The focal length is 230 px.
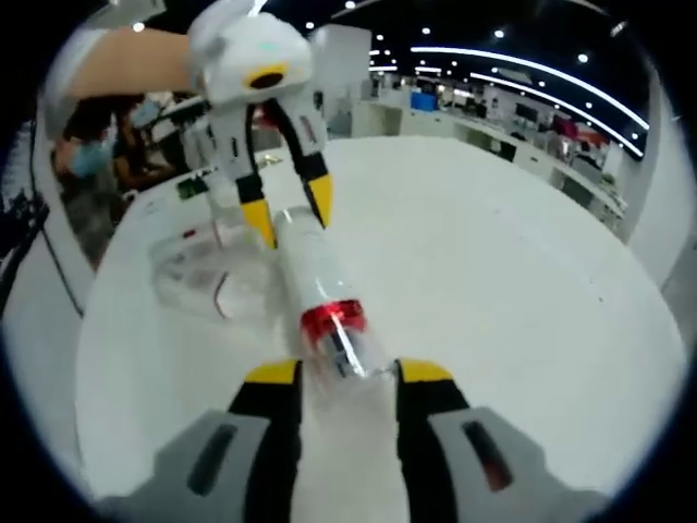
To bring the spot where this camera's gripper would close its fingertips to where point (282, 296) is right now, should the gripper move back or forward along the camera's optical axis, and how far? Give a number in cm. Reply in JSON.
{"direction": "forward", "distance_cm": 4.8}

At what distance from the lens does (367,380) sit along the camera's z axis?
4.03 inches

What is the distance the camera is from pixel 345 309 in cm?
12.1

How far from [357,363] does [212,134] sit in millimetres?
190

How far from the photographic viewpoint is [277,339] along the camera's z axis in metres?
0.15

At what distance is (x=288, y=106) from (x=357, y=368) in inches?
7.50

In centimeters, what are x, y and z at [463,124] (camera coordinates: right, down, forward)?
(124.0, -146.6, 192.1)

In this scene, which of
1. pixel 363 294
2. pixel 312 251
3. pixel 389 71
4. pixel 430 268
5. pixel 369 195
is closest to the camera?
pixel 312 251

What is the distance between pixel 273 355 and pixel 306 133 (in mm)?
171

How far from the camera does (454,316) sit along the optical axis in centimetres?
16.5

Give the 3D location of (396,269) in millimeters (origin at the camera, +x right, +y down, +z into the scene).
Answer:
(44, 9, 204)

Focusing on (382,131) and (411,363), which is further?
(382,131)

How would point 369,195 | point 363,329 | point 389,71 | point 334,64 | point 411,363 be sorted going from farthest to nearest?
point 389,71, point 334,64, point 369,195, point 363,329, point 411,363

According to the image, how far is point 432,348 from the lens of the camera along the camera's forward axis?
0.14 metres

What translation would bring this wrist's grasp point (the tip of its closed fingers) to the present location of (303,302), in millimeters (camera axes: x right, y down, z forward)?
(-38, -31, 1)

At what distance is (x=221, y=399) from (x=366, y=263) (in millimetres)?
164

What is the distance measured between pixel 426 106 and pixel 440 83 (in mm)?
2603

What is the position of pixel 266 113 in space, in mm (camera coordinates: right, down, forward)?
(-73, -130, 162)

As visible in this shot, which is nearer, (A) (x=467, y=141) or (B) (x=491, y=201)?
(B) (x=491, y=201)

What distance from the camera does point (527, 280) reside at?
194mm

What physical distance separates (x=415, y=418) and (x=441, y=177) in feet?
1.41

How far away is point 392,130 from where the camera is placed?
311.8cm

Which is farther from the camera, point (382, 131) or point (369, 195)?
point (382, 131)

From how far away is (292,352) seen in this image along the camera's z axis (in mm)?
141

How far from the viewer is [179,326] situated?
14.4 centimetres

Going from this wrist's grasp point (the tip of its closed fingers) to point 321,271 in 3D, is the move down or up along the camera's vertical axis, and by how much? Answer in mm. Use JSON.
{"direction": "up", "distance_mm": 48}

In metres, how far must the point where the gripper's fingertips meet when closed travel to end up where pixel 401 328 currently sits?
0.04
